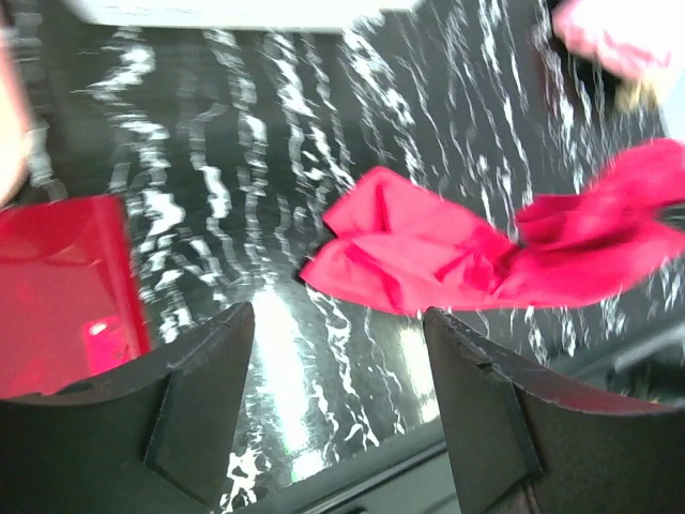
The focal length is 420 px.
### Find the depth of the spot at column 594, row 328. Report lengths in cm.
61.8 centimetres

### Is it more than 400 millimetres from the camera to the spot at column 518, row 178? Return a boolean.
true

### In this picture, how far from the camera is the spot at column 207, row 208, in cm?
40.9 centimetres

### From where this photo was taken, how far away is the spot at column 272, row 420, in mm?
412 millimetres

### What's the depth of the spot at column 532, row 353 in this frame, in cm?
56.2 centimetres

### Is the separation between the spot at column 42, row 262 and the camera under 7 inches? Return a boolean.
false

